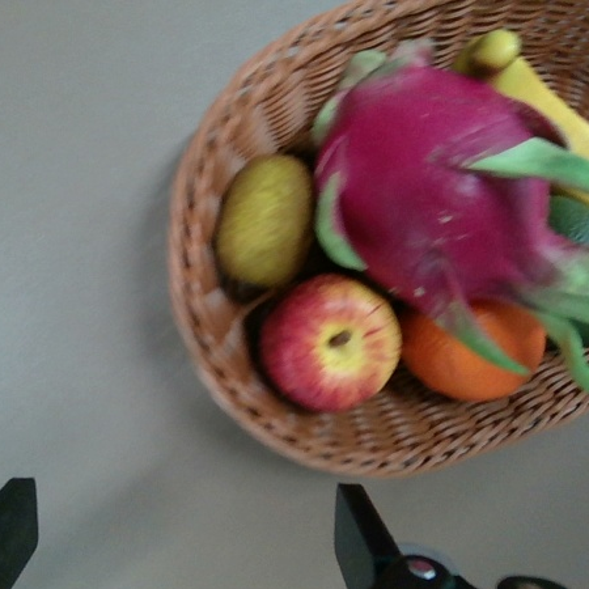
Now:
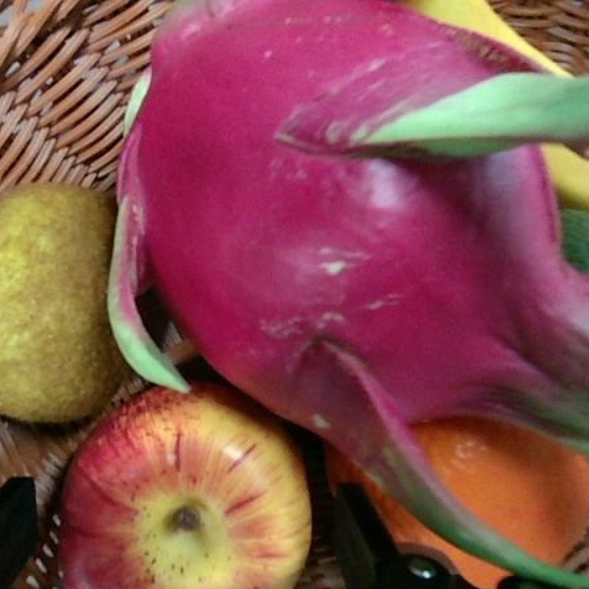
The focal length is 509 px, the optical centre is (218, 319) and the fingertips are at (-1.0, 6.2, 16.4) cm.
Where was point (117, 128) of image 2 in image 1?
[300, 125]
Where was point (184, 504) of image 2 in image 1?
[343, 330]
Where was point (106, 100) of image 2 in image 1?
[300, 106]
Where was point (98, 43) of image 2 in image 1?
[307, 76]
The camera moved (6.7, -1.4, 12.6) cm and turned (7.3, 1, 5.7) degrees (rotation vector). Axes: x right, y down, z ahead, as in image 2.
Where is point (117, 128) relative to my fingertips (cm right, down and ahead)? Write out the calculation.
Match in image 1: (300, 125)
Lens distortion: small
Corrected for the turn = (300, 125) rotated by (-7.3, -1, -5.7) degrees = (272, 190)
Shift in x = 272 - 117 = 155 px
Pixels from centre = 272 - 218 = 54 px
Depth = (focal length × move right - pixels from centre × move ahead) / shift = (509 × 6.7 - 54 × 12.6) / 155 = (3410.3 - 680.4) / 155 = 2729.9 / 155 = 17.6 cm
Right of the camera = (x - centre x) × depth / focal length = (117 - 218) × 17.6 / 509 = -3.5 cm
Down from the camera = (y - centre y) × depth / focal length = (128 - 319) × 17.6 / 509 = -6.6 cm
From the fingertips = (right, down, depth) - fingertips = (-3.5, -6.6, 17.6) - (-1.0, 6.2, 16.4) = (-2.5, -12.8, 1.2) cm
Is that point where the fingertips would close? no
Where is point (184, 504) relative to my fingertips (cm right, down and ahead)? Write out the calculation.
Match in image 1: (343, 330)
Lens distortion: small
Corrected for the turn = (343, 330) rotated by (-7.3, -1, -5.7) degrees = (338, 383)
Shift in x = 338 - 184 = 154 px
Pixels from centre = 338 - 218 = 120 px
Depth = (focal length × move right - pixels from centre × move ahead) / shift = (509 × 6.7 - 120 × 12.6) / 154 = (3410.3 - 1512) / 154 = 1898.3 / 154 = 12.3 cm
Right of the camera = (x - centre x) × depth / focal length = (184 - 218) × 12.3 / 509 = -0.8 cm
Down from the camera = (y - centre y) × depth / focal length = (504 - 319) × 12.3 / 509 = 4.5 cm
From the fingertips = (right, down, depth) - fingertips = (-0.8, 4.5, 12.3) - (-1.0, 6.2, 16.4) = (0.2, -1.7, -4.1) cm
Is that point where the fingertips would close? no
